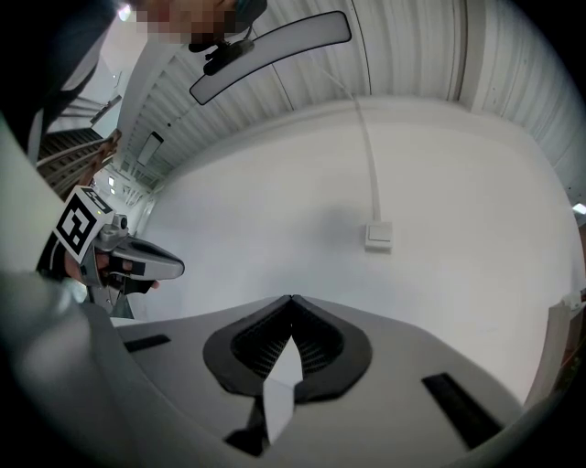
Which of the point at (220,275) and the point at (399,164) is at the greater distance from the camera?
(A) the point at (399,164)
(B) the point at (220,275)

B

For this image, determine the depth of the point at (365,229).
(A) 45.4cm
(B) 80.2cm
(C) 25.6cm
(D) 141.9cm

A

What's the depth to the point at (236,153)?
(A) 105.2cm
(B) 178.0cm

A

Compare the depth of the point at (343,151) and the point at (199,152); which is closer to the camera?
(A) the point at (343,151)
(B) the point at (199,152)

A

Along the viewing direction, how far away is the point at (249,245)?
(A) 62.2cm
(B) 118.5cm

A

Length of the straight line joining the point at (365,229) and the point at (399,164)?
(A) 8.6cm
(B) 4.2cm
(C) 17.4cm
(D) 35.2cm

D

